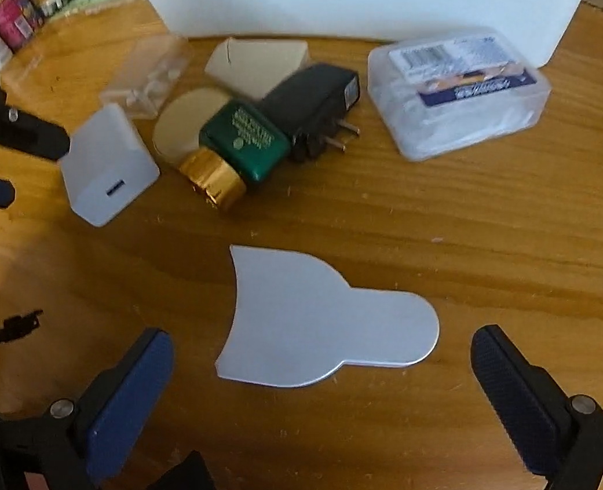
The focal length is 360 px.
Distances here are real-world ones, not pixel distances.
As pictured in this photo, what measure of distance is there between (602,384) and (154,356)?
183 millimetres

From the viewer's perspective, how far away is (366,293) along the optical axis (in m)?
0.131

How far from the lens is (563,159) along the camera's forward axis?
0.153m

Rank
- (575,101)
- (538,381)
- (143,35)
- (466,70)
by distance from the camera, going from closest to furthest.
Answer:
1. (538,381)
2. (466,70)
3. (575,101)
4. (143,35)

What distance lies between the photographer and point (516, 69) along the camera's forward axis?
0.141 m

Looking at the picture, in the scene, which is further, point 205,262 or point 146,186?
point 146,186

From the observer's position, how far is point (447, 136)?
0.150 metres

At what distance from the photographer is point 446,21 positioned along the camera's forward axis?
166 millimetres

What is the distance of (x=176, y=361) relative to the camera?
153 millimetres

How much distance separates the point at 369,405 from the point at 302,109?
134mm

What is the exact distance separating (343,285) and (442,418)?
0.228ft

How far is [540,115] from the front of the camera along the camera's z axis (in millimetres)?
152

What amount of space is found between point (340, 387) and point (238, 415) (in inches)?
1.79

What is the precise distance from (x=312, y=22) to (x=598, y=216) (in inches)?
8.12

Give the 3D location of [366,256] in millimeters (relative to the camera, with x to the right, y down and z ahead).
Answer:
(28, 5, 155)

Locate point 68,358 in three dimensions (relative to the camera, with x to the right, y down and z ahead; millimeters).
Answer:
(-130, 65, 162)

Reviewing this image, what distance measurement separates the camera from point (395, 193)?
0.164m

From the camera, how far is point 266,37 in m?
0.223

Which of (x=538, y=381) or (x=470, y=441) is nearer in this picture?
(x=538, y=381)

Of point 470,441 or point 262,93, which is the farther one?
point 262,93

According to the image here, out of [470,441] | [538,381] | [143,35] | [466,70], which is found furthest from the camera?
[143,35]

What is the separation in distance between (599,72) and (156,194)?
315 mm

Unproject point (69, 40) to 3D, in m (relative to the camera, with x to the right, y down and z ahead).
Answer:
(-0.280, -0.234, 0.305)
